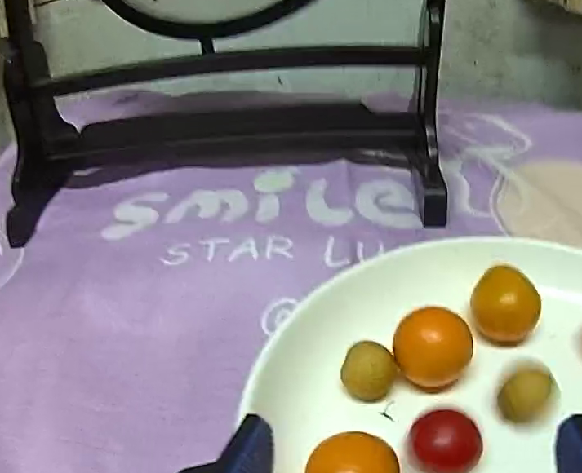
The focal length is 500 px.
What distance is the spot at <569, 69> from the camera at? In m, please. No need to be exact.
Around 0.92m.

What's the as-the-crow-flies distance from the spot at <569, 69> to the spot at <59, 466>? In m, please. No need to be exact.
Around 1.10m.

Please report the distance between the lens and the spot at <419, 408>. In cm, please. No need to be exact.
Around 22cm.

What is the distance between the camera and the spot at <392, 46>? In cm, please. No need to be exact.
Around 36cm.

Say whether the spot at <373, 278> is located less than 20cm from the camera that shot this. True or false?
False.

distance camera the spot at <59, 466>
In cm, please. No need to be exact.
Around 21cm.

